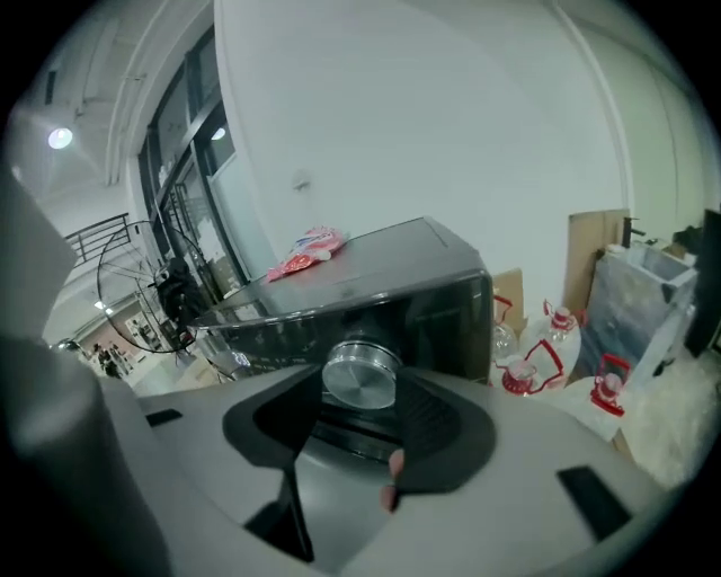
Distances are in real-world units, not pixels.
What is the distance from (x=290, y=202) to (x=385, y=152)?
1.889 feet

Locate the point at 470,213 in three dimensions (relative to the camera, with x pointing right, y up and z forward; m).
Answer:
(0.492, 0.319, 0.655)

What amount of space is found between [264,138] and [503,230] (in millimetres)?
1368

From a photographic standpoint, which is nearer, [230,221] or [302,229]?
[302,229]

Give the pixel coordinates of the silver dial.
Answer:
(361, 373)

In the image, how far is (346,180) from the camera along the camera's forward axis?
74.4cm

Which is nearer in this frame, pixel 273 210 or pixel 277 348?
pixel 277 348

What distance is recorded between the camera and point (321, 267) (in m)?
0.30

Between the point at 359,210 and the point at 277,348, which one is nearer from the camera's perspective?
the point at 277,348

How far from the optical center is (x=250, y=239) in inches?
58.43

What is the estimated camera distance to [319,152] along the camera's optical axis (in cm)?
70.7

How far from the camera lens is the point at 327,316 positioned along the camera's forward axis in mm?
110

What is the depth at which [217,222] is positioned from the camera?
1.43 meters

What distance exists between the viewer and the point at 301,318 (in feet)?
0.37

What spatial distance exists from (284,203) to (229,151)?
125.5 centimetres

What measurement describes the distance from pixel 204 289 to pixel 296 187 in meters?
2.40

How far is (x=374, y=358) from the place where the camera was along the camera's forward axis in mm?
102

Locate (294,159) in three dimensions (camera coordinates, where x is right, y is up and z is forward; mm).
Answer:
(-354, 665, 751)
